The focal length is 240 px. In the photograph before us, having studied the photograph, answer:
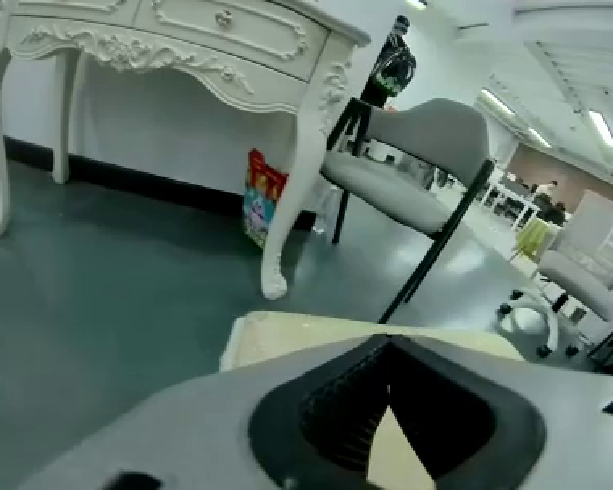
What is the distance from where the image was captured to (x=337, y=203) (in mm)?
1122

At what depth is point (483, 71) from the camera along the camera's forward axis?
2.896 m

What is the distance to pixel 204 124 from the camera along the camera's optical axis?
2.839ft

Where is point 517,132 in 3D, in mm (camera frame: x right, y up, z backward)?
(4568, 2486, -3697)

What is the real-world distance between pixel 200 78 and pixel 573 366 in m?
1.883

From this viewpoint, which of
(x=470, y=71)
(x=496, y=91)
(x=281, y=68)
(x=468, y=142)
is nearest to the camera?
(x=281, y=68)

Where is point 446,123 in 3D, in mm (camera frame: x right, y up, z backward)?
(485, 443, -707)

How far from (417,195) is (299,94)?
40.8 cm

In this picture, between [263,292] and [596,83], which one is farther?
[596,83]

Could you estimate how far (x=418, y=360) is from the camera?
0.268 ft

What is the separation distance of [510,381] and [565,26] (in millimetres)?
3298

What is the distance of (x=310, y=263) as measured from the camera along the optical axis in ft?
3.243

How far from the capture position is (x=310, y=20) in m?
0.373

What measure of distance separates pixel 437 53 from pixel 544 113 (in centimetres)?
296.1

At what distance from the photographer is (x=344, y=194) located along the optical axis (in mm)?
976

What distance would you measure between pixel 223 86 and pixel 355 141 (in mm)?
527

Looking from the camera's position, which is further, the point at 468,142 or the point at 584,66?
the point at 584,66

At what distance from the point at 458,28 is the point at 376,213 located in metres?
3.910

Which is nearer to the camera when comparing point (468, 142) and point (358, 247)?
point (468, 142)

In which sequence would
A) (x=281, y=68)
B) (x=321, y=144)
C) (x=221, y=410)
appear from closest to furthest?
(x=221, y=410) → (x=281, y=68) → (x=321, y=144)

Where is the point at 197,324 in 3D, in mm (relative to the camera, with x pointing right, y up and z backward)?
(-285, -205, -638)

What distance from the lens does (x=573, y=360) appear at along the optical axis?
77.1 cm

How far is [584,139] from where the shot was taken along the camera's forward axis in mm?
2728
